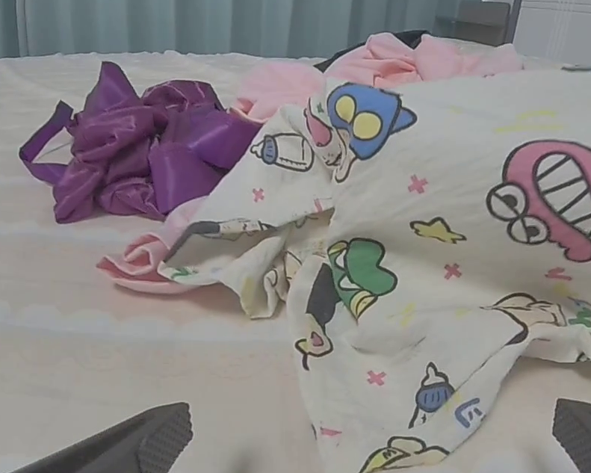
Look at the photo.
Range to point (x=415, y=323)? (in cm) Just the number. 14.9
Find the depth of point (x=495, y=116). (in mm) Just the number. 125
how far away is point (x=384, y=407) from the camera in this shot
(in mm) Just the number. 142
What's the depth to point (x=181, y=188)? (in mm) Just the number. 240
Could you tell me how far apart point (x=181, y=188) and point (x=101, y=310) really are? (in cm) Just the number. 9.0
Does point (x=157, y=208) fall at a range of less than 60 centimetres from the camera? Yes.
